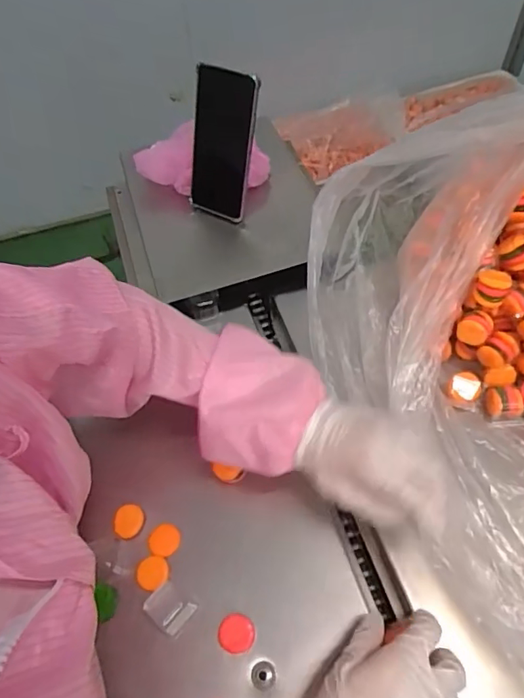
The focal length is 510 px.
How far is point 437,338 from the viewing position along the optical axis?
484mm

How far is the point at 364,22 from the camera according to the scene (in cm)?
119.8

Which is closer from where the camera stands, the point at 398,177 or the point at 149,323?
the point at 149,323

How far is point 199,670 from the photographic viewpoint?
0.414 metres

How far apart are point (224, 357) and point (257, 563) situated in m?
0.193

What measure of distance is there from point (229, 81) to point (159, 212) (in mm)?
191

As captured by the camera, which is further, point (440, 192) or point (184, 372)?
point (440, 192)

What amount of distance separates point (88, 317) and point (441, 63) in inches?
56.62

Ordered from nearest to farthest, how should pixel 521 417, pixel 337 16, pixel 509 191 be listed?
pixel 509 191 → pixel 521 417 → pixel 337 16

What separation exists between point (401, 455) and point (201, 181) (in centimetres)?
44.5

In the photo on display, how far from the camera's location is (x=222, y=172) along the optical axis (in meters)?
0.640

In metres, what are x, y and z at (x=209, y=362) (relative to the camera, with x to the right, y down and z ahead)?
(-0.043, 0.011, 0.413)

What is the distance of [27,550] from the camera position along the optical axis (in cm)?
28.1

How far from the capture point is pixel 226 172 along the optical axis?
25.11 inches

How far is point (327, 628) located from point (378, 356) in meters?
0.258

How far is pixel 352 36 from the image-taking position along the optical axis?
4.098ft

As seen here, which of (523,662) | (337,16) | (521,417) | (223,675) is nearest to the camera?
(523,662)

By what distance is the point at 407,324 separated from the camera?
0.478 m

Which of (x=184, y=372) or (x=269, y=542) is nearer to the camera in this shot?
(x=184, y=372)

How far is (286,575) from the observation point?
1.467 ft

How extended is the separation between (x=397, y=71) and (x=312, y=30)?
349 millimetres

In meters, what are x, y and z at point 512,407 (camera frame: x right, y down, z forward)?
(0.244, 0.057, 0.492)

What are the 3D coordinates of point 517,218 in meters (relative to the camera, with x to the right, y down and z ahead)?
(0.258, -0.131, 0.510)
